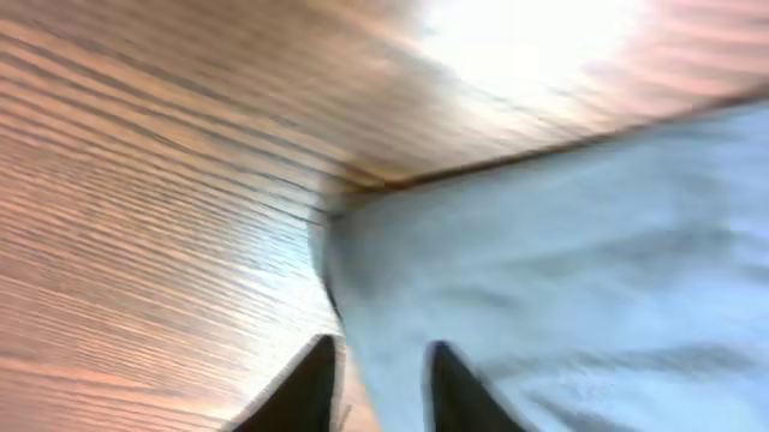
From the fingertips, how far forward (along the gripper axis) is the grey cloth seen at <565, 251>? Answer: approximately 2.6 inches
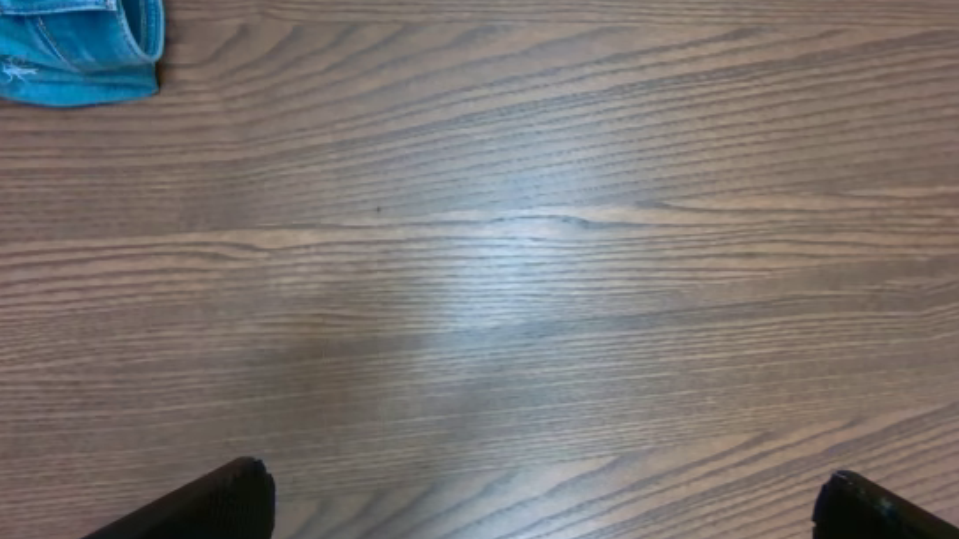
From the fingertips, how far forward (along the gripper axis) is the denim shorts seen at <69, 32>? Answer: approximately 8.7 inches
